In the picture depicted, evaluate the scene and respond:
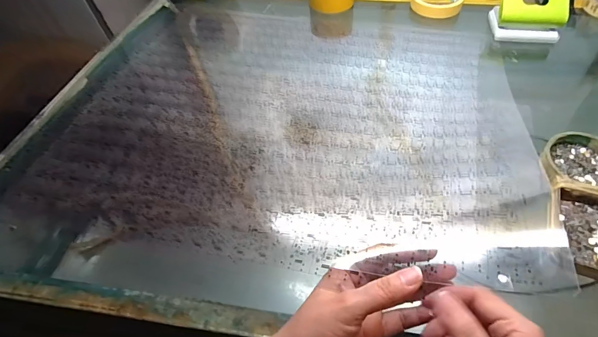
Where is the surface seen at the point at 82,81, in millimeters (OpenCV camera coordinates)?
(-342, -139, 572)

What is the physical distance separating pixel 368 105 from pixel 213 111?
0.721 feet

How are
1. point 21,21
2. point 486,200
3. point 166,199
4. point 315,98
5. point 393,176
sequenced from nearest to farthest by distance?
point 486,200, point 393,176, point 166,199, point 315,98, point 21,21

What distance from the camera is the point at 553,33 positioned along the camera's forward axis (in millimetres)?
517

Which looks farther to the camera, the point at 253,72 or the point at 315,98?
the point at 253,72

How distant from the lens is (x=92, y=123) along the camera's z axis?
20.33 inches

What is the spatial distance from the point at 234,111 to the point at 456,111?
30.4cm

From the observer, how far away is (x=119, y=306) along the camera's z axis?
34.7cm

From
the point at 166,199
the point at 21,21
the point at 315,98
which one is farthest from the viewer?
the point at 21,21

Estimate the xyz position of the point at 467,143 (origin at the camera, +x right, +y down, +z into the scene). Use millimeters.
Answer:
(193, -29, 374)

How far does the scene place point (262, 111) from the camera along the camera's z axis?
0.483m

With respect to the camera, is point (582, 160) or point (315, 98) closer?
point (582, 160)

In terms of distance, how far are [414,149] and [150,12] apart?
0.627 m

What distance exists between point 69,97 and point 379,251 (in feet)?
1.737

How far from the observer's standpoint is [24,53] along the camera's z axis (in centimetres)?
100.3

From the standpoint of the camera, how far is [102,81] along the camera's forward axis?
56.9cm

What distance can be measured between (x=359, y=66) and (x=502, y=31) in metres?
0.251

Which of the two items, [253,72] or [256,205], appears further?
[253,72]

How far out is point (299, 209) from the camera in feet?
1.163

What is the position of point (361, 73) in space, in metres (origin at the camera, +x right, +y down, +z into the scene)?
(0.098, -0.146, 0.513)

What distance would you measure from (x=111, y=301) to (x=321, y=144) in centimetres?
27.5

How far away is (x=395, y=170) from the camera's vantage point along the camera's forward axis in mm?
366

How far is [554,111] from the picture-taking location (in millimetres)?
828
